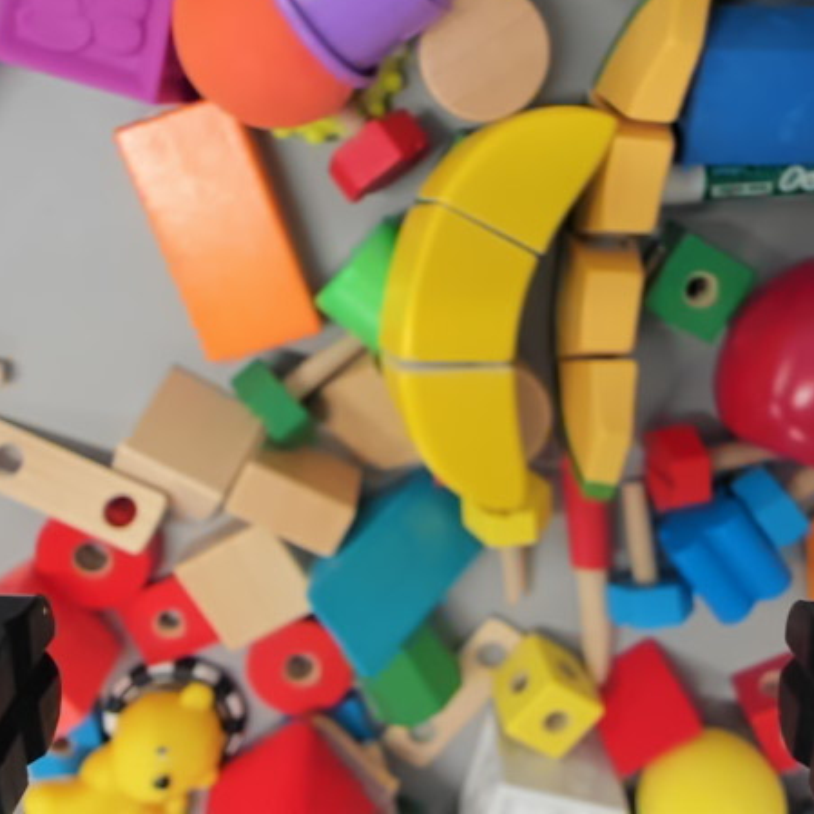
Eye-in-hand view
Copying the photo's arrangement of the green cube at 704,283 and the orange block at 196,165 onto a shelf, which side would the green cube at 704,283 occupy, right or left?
right
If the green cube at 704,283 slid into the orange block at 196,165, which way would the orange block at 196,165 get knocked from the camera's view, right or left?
left
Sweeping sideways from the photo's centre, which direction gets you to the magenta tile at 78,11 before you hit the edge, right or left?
left
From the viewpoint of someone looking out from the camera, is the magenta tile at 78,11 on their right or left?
left
